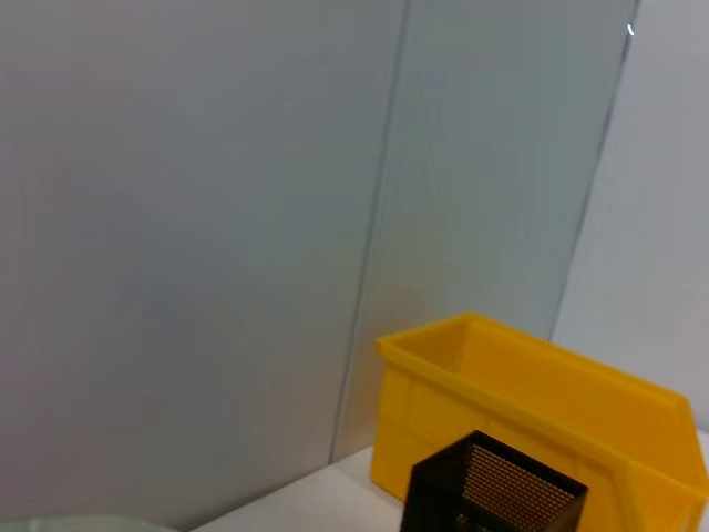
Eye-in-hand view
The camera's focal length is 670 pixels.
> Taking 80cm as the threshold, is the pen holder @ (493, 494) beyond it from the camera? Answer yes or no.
No
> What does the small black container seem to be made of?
It seems to be made of metal mesh.
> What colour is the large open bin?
The large open bin is yellow.
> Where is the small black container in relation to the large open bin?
The small black container is in front of the large open bin.
